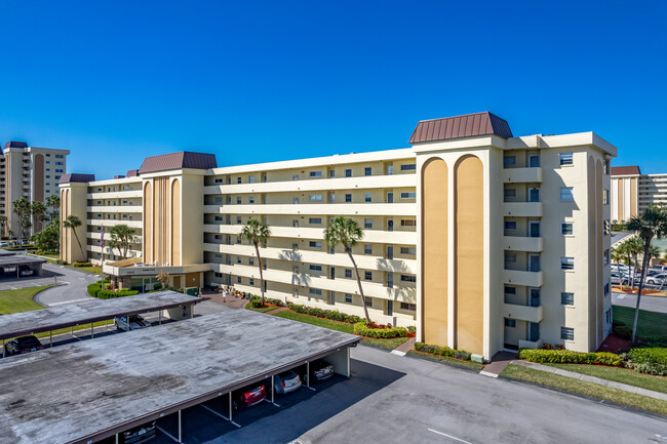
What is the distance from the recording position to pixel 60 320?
34.1 meters

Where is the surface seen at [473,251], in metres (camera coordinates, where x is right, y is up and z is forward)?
(11.44, -2.43, 33.62)

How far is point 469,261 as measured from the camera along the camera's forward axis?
3378 centimetres

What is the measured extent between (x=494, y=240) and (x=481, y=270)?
266 centimetres

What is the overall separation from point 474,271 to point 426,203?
702cm

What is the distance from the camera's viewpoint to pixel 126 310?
1486 inches

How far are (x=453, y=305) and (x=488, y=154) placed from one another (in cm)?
1268

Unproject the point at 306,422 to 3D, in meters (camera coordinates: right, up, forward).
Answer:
(-1.51, -11.15, 22.83)

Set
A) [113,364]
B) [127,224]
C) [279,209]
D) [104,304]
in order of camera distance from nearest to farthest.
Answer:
[113,364] < [104,304] < [279,209] < [127,224]

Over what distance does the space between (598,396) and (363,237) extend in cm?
2409

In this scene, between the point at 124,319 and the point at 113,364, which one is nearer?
the point at 113,364

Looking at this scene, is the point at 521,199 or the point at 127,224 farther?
the point at 127,224

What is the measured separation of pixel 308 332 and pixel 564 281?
21347 millimetres

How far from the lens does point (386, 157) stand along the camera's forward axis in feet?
139

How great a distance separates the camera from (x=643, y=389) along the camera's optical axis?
90.4 ft

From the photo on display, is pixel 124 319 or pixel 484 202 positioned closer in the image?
pixel 484 202

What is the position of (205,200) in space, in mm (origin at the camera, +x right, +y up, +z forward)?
(-19176, 3234, 61812)

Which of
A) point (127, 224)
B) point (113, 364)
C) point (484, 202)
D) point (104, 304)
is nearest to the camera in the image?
point (113, 364)

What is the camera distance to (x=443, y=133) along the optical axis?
35.1m

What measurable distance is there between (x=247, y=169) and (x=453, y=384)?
38.4m

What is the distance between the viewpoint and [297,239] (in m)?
51.4

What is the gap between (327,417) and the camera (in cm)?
2347

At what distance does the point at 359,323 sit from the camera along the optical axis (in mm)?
41531
